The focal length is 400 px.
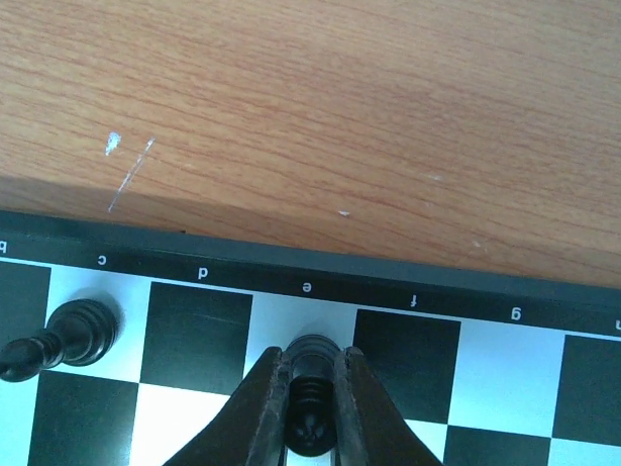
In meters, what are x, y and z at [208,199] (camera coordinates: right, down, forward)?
(-0.035, -0.012, 0.136)

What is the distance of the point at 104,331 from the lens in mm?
115

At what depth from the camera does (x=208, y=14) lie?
135 mm

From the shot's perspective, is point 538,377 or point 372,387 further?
point 538,377

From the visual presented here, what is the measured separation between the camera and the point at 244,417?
0.195 feet

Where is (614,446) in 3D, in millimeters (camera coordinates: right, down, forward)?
(91, 64, 119)

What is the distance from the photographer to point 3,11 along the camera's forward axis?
0.136m

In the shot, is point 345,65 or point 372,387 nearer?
point 372,387

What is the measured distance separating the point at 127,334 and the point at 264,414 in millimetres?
77

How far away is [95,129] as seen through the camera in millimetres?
136

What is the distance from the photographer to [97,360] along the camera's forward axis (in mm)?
117

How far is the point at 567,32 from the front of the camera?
0.437 ft

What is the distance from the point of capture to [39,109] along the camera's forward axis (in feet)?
0.448

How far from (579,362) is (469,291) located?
40mm

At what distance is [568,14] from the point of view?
0.436ft

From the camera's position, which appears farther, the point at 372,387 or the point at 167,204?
the point at 167,204

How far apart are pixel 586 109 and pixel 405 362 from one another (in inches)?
4.15

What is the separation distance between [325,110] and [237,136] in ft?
0.103

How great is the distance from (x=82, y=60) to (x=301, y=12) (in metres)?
0.078

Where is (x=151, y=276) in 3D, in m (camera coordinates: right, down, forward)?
(-0.048, 0.013, 0.120)

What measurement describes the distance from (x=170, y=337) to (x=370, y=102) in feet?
0.328
